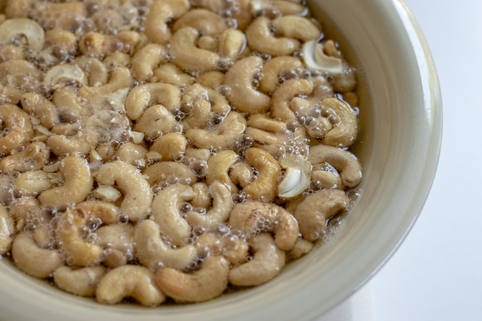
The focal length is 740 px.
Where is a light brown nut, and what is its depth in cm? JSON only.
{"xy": [195, 280], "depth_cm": 28.0}
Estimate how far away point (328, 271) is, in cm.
26.9
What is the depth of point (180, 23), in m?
0.37
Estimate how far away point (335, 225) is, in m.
0.30
